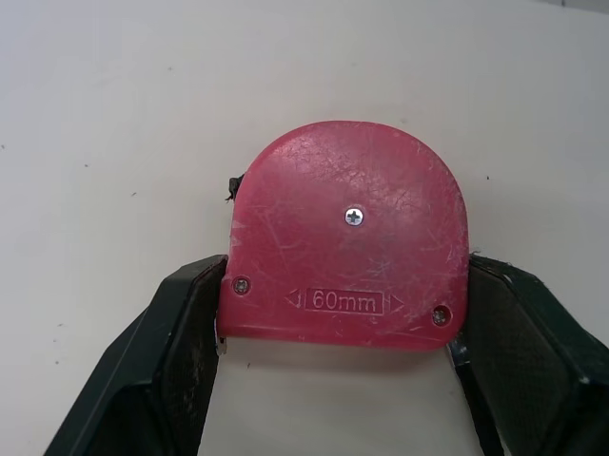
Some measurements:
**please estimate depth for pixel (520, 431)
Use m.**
Around 0.069 metres.

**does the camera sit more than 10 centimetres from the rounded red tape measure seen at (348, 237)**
No.

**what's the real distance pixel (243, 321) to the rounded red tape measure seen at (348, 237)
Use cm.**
Around 3.0 centimetres.

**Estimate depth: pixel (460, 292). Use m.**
Around 0.085 metres.

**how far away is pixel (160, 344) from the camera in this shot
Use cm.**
Around 6.3 centimetres.

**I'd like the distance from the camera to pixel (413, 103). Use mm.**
Around 123 millimetres.

